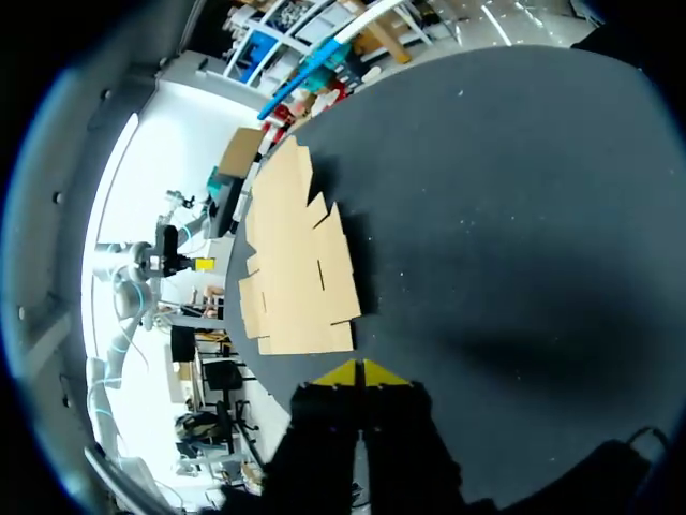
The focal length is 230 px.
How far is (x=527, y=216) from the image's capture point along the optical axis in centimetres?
15.3

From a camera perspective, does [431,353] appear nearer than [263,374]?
Yes

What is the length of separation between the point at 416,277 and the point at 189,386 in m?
3.806

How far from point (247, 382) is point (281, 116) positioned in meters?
3.848

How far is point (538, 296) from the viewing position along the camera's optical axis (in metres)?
0.139

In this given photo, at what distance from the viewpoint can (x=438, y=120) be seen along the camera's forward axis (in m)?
0.230

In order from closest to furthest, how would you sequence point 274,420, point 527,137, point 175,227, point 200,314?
point 527,137 < point 175,227 < point 200,314 < point 274,420

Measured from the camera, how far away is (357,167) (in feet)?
1.061

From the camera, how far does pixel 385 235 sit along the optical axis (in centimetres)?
26.4

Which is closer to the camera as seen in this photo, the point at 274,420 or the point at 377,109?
the point at 377,109

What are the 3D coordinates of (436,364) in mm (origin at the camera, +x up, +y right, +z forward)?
(-84, 74, 193)

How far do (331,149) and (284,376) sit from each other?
44.3 centimetres

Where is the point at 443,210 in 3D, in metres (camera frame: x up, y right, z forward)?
(0.067, 0.087, 0.215)

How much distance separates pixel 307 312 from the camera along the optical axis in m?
0.333

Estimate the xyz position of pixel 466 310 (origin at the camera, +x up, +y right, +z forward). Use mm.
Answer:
(-31, 96, 183)

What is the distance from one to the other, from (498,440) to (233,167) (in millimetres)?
1529

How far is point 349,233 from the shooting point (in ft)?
1.009

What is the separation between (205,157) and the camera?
7.536 feet

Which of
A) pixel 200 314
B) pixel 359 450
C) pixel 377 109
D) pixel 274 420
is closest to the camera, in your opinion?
pixel 359 450

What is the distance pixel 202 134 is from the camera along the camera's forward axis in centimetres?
214.5

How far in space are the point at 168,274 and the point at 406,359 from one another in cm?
48.3

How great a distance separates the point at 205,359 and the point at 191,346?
2.736 ft

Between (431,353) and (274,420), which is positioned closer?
(431,353)
